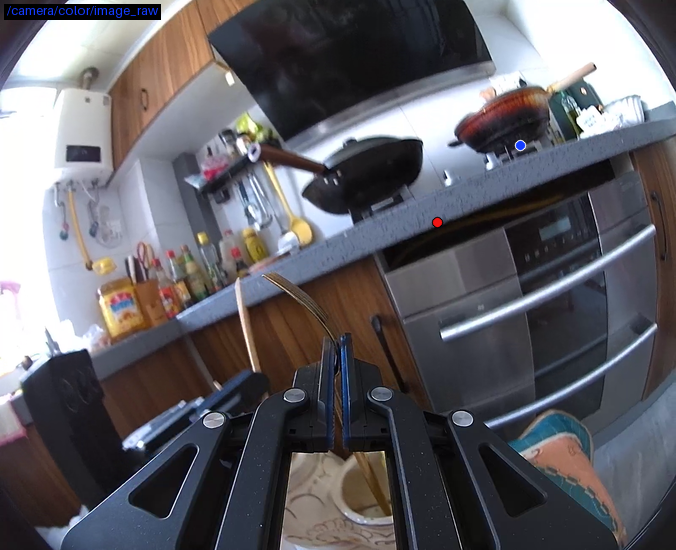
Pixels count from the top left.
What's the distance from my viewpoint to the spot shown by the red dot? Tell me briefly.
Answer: That's 32.3 centimeters.
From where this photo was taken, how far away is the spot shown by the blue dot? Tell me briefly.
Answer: It's roughly 47.0 centimeters from the lens.
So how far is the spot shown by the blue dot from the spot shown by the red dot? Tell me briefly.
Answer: The distance is about 44.4 centimeters.
